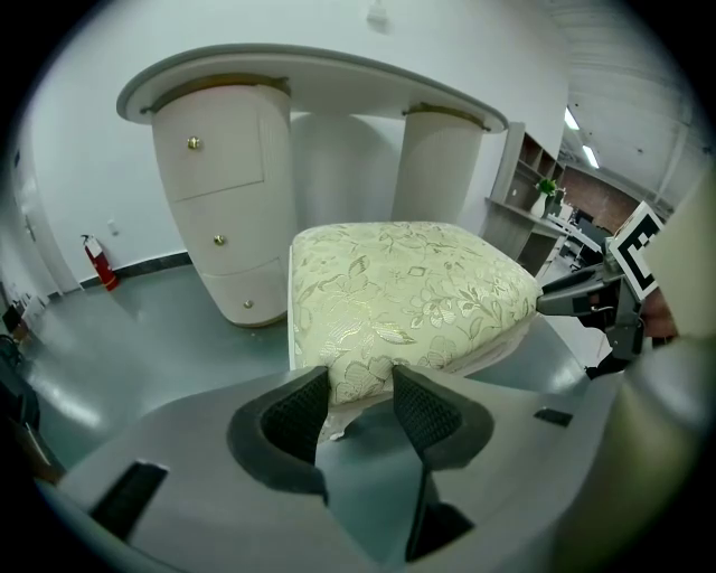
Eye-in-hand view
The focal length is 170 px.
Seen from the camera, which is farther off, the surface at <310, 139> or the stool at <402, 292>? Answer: The surface at <310, 139>.
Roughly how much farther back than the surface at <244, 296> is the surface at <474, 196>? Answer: 50.9cm.
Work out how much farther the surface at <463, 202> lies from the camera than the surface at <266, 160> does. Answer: 23.2cm.
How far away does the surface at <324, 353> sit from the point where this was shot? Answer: 11.6cm.
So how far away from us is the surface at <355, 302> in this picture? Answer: 13.9cm.
